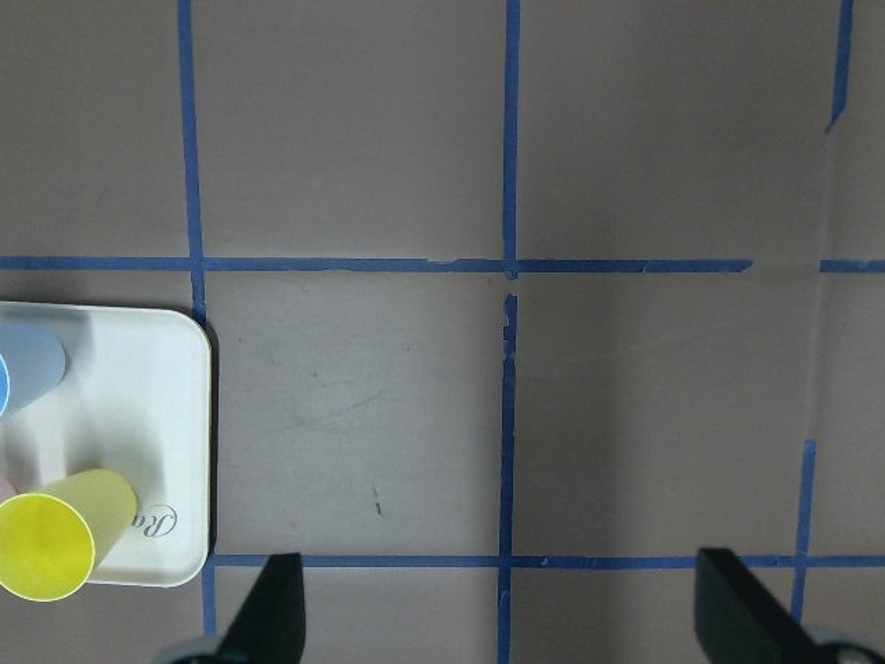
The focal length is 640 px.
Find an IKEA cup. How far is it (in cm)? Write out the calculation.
Pixel: (62, 526)
Endpoints: (48, 485), (83, 583)
Apparent size = sqrt((83 - 48)^2 + (583 - 485)^2) = 104 px
True size ≈ 7.1 cm
Distance = focal length * true size / apparent size = 640 * 7.1 / 104 = 43.7 cm
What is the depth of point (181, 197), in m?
0.479
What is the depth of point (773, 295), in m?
0.491
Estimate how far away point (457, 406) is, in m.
0.502
